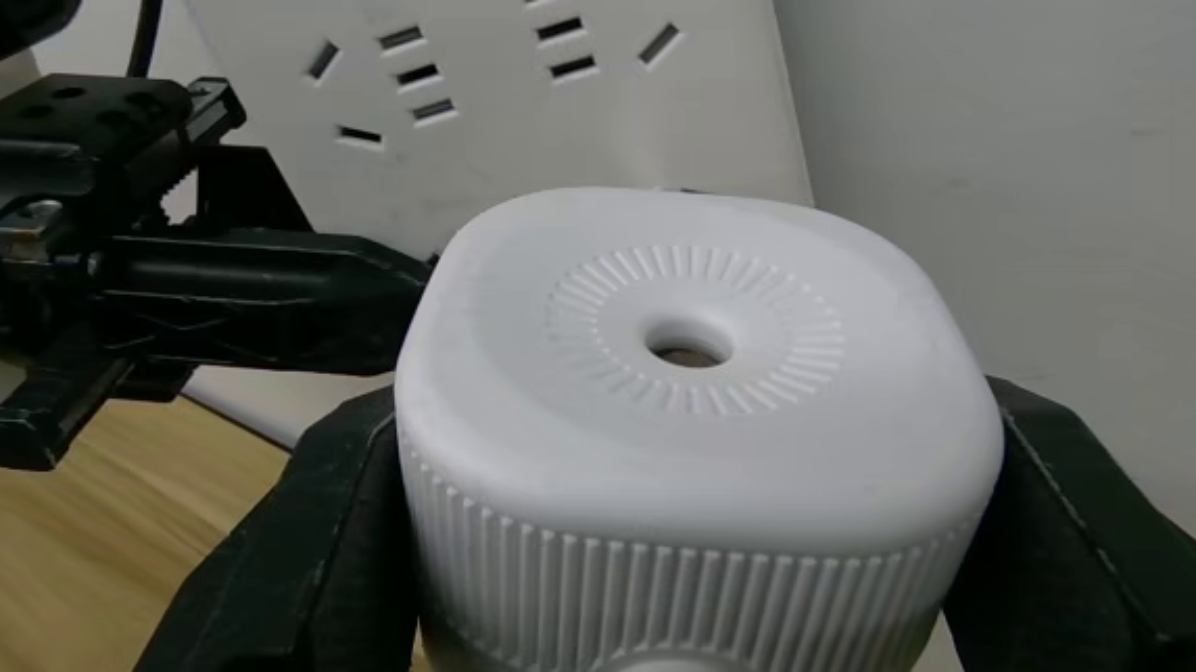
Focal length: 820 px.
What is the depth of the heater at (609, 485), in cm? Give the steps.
Real size ≈ 5.0 cm
Endpoints: (401, 465), (977, 522)
Apparent size = √((977 - 401)² + (522 - 465)²) = 579 px
Depth = focal length · real size / apparent size = 820 · 5.0 / 579 = 7.1 cm
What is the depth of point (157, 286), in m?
0.137
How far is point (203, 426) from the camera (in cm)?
49.1
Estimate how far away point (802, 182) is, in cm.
14.1
